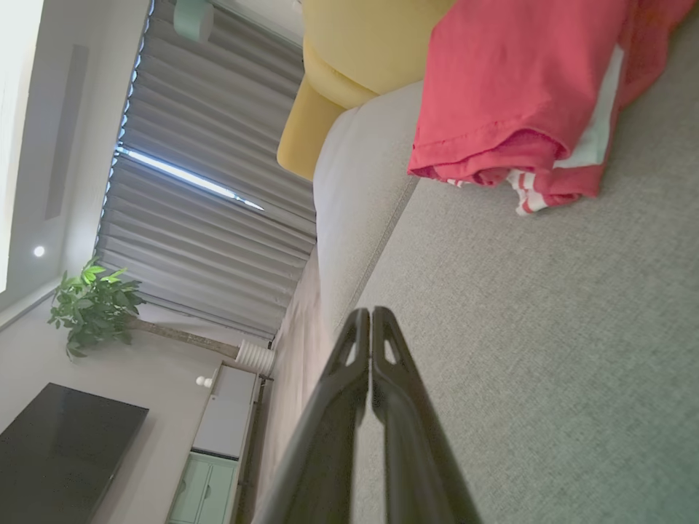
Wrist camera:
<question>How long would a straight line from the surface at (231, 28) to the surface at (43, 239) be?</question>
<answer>approx. 2.53 m</answer>
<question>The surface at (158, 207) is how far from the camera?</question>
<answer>approx. 3.63 m</answer>
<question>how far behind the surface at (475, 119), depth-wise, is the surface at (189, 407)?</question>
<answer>approx. 2.71 m</answer>
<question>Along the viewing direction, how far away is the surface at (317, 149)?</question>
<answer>approx. 2.70 m</answer>
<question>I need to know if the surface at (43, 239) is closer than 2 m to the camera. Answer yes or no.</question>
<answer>no</answer>
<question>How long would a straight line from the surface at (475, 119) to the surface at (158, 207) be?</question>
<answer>approx. 3.97 m</answer>
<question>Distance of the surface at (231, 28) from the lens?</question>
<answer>approx. 3.18 m</answer>
